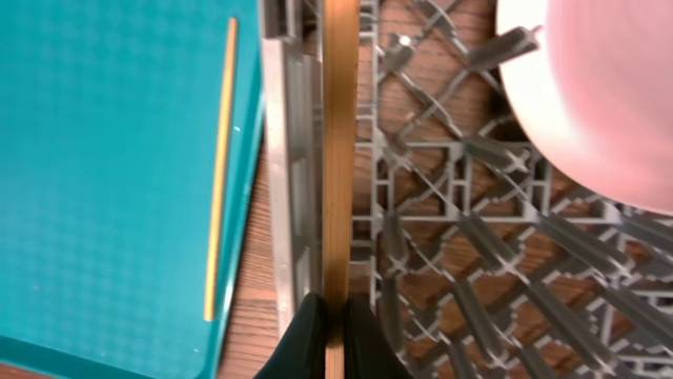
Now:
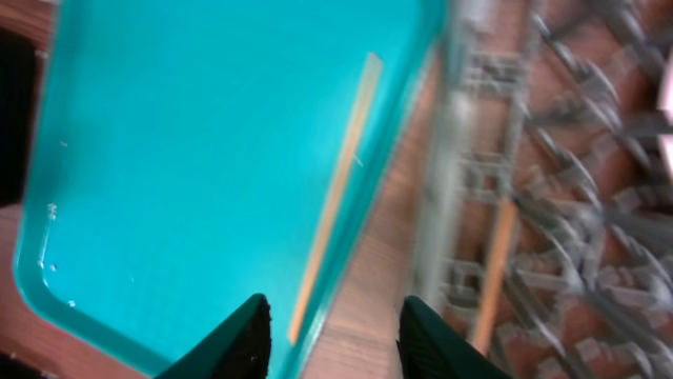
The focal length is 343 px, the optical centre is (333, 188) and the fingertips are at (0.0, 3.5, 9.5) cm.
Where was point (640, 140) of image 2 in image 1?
[491, 72]
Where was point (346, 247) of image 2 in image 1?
[237, 218]
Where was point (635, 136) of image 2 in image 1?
[486, 69]
